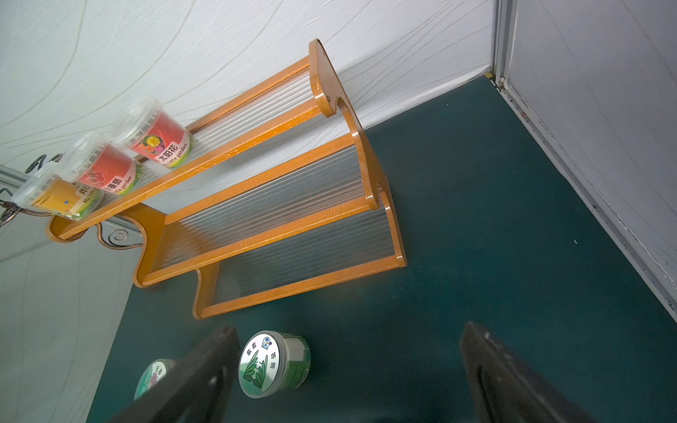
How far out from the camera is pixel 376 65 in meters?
0.54

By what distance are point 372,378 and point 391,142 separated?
0.46 meters

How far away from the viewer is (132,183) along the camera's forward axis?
35.2cm

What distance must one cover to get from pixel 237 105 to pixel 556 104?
0.54 meters

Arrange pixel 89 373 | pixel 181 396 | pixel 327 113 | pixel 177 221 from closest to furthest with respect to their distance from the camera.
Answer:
pixel 181 396, pixel 327 113, pixel 177 221, pixel 89 373

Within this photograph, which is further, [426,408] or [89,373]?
[89,373]

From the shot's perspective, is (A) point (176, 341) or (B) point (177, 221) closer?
(B) point (177, 221)

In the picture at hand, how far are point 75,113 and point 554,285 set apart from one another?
1045mm

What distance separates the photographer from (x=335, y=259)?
0.50m

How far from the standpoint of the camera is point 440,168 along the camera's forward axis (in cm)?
49.5

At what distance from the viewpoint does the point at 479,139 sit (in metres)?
0.49

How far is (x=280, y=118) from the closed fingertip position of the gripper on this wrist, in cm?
24.3

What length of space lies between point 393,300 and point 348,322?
0.09m

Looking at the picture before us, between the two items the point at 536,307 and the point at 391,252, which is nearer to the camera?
the point at 536,307

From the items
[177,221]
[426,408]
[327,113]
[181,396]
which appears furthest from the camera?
[177,221]

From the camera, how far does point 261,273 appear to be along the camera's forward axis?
0.56 meters

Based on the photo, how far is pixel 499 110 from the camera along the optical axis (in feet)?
1.66

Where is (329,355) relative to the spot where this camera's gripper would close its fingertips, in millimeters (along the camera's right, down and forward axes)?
(-32, 195, 323)

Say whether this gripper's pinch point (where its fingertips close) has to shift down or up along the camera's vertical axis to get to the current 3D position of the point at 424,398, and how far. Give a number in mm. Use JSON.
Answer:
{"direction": "down", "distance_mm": 207}

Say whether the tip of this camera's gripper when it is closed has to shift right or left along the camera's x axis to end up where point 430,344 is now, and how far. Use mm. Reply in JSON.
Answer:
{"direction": "right", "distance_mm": 127}

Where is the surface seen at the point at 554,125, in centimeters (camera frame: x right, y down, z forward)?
(38.5, -13.8, 43.9)

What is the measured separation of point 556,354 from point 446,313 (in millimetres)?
135

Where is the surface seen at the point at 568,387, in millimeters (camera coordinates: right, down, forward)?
(270, 208, 289)

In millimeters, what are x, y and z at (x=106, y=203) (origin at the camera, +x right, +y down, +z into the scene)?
(-385, -3, 378)

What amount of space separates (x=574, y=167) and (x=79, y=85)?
3.311ft

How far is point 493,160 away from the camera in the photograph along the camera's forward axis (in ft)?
1.51

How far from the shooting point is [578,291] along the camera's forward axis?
32.5cm
